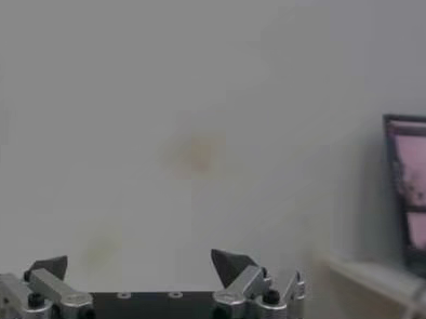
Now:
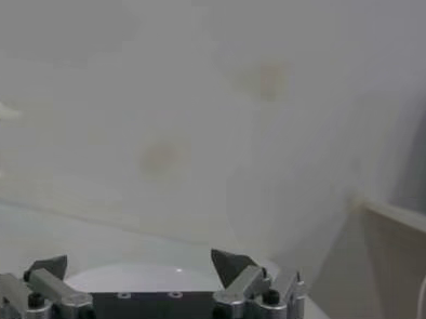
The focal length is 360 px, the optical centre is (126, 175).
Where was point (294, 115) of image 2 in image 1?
[230, 184]
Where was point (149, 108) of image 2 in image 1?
[79, 205]
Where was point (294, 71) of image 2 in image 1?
[220, 142]
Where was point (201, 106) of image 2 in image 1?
[133, 193]
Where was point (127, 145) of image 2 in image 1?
[62, 247]
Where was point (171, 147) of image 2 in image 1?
[109, 241]
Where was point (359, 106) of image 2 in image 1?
[294, 164]
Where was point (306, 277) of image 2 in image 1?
out of view
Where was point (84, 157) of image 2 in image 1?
[19, 267]
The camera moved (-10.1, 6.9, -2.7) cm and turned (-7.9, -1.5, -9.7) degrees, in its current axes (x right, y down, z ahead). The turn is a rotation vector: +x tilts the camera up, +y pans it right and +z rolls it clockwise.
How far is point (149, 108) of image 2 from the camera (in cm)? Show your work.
In image 1: (79, 205)
Lens distortion: small
Without the rotation = (79, 205) rotated by (7.9, 1.5, 9.7) degrees = (88, 148)
Disparity in x = 88 - 149 = -61 px
Pixels from centre = 88 - 126 = -38 px
Depth = (focal length · move right - pixels from centre · move ahead) / disparity = (360 · (-10.1) - (-38) · (-2.7)) / (-61) = (-3636 - 102.6) / (-61) = -3738.6 / (-61) = 61.3 cm
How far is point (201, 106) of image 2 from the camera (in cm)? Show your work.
In image 1: (133, 193)
Lens distortion: small
Without the rotation = (133, 193) rotated by (7.9, 1.5, 9.7) degrees = (143, 145)
Disparity in x = 143 - 201 = -58 px
Pixels from centre = 143 - 126 = 17 px
Depth = (focal length · move right - pixels from centre · move ahead) / disparity = (360 · (-10.1) - 17 · (-2.7)) / (-58) = (-3636 - (-45.9)) / (-58) = -3590.1 / (-58) = 61.9 cm
